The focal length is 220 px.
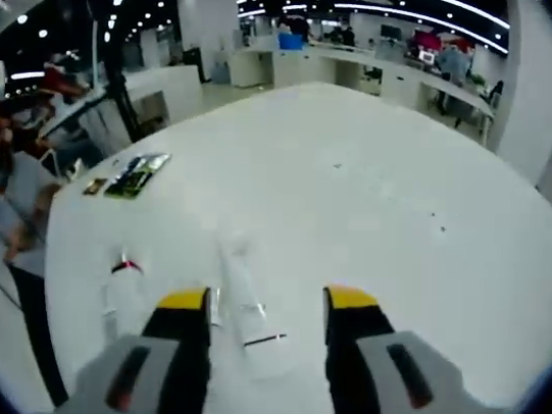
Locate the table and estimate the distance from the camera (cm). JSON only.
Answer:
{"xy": [399, 197], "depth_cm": 32.6}

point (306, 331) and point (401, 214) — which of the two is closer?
point (306, 331)

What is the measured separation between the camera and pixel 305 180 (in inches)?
14.21

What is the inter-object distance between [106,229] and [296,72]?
9.152 ft

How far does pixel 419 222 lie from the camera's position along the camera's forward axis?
0.933ft

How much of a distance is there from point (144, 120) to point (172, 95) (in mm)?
630

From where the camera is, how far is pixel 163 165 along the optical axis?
0.411 m

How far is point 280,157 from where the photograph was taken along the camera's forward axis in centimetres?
41.4

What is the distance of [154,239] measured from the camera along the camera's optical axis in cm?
27.8

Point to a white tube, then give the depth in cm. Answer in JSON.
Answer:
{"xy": [246, 301], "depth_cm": 22.0}

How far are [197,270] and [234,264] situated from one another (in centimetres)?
4.7

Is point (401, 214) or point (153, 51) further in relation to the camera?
point (153, 51)

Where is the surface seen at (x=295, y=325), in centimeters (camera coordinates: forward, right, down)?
(19.9, 2.1, 12.5)

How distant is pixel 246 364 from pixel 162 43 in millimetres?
5431

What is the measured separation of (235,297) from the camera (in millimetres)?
223

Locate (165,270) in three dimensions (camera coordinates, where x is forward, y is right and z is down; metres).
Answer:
(0.243, -0.142, 0.085)

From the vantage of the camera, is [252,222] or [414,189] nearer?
[252,222]

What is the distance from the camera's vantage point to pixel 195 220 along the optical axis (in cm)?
30.3

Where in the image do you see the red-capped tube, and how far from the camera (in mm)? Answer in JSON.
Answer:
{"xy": [119, 283], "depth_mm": 194}

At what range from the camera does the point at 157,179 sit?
1.236ft
